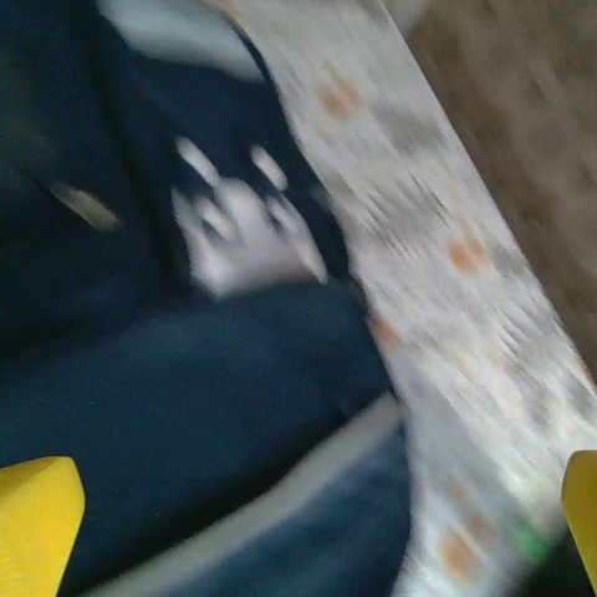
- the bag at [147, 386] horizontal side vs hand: left
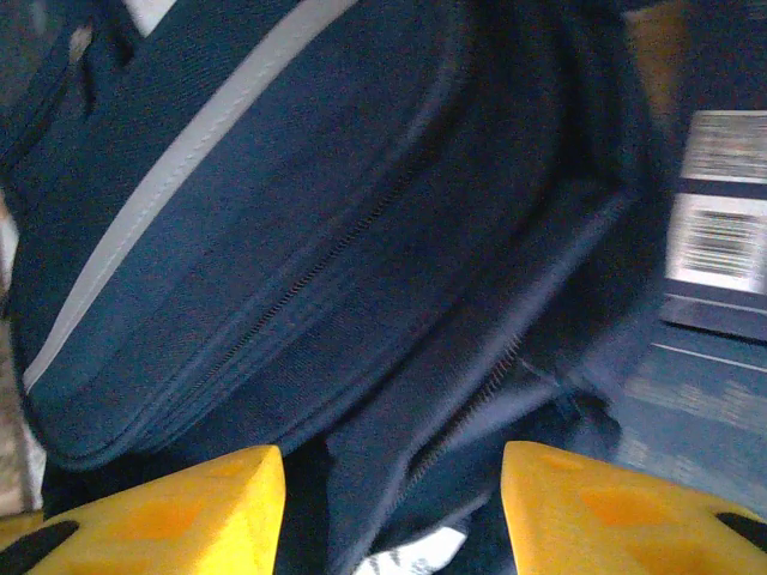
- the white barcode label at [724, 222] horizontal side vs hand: right
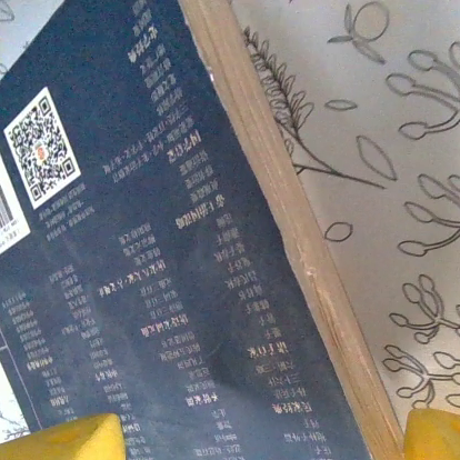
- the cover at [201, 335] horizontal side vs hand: left
